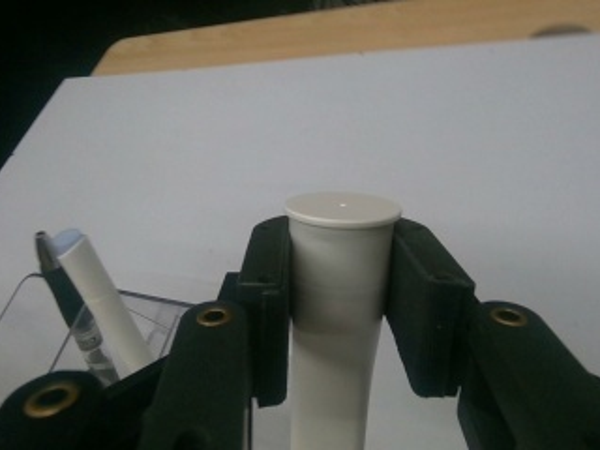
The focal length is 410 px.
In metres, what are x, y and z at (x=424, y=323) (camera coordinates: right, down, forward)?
(0.022, 0.018, 0.073)

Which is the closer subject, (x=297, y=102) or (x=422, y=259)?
(x=422, y=259)

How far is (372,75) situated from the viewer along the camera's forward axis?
1.124 ft

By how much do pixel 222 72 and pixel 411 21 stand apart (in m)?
0.193

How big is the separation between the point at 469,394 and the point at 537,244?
7.55 inches

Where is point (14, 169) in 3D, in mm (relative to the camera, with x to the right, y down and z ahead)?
(-326, -63, 456)

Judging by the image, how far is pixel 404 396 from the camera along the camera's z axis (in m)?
0.213

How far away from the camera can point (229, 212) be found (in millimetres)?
318

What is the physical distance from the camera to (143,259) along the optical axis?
1.057ft

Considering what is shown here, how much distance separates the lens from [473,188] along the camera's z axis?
0.260m

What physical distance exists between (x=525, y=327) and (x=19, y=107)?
3.265 ft

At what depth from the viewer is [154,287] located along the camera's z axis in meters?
0.304

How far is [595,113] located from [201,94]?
33.1cm

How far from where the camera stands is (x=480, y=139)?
10.88 inches

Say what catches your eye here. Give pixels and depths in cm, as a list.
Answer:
- white marker [338,310]: 8.9 cm

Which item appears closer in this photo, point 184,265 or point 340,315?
point 340,315

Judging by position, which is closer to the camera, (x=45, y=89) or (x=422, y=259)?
(x=422, y=259)

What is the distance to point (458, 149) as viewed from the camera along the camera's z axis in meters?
0.279
